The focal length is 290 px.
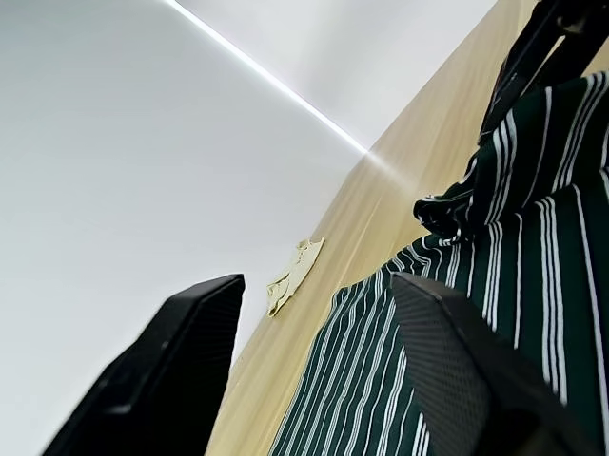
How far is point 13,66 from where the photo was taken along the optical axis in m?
0.623

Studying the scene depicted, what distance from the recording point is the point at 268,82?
89.7cm

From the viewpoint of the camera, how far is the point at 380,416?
0.692 ft

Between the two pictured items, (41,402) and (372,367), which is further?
(41,402)

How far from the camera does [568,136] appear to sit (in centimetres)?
15.5

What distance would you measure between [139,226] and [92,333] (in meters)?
0.228

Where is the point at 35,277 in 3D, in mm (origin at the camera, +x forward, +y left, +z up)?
(526, 504, -60)

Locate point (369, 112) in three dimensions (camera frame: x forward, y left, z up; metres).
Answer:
(0.872, -0.181, 0.403)

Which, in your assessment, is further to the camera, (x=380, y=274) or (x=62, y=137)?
(x=62, y=137)

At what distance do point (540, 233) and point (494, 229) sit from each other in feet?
0.105

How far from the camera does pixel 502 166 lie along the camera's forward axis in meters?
0.172

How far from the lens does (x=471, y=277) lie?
197 millimetres

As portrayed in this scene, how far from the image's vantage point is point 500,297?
0.557 feet

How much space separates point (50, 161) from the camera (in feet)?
1.946

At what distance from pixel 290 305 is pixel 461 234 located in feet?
1.477

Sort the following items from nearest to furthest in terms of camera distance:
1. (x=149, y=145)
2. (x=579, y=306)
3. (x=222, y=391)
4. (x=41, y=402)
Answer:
(x=222, y=391)
(x=579, y=306)
(x=41, y=402)
(x=149, y=145)

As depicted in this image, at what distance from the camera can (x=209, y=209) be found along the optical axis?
0.710 meters

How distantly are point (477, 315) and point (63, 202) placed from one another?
0.749 m

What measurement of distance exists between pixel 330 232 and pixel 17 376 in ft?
2.091

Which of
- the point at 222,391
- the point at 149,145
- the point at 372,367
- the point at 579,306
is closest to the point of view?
the point at 222,391

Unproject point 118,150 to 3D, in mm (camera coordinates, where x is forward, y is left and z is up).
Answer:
(659, 437, 217)

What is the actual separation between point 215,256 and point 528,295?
0.632 m
